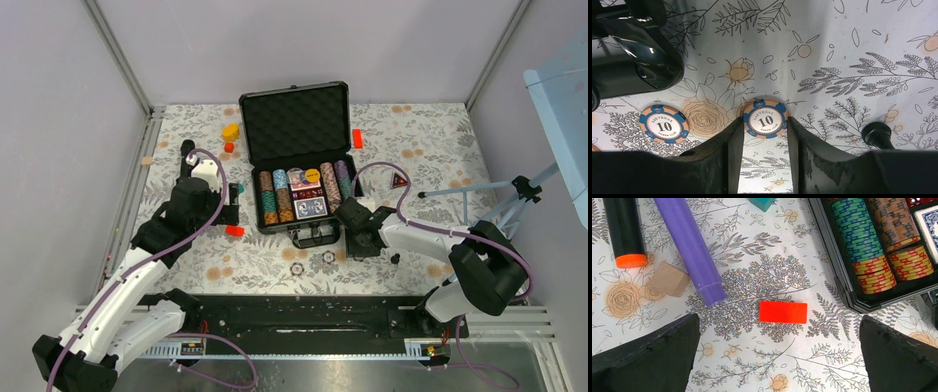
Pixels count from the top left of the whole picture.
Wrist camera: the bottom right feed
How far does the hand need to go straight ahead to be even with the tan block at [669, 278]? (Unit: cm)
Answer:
11.5
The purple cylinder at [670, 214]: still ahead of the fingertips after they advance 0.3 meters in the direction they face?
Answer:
no
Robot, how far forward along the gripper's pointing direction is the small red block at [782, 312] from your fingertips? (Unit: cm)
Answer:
9.3
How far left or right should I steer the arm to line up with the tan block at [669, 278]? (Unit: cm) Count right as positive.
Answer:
-12.1
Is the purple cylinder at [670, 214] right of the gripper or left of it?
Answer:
left
